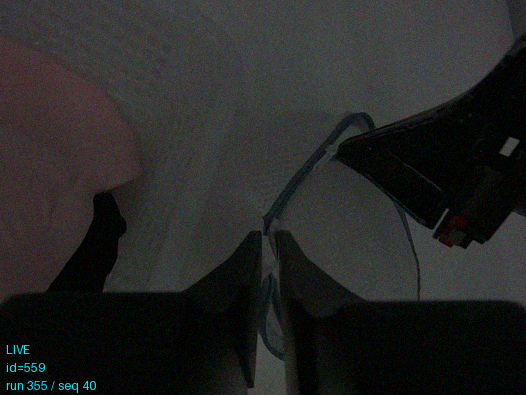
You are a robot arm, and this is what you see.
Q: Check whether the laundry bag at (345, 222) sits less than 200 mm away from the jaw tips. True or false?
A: true
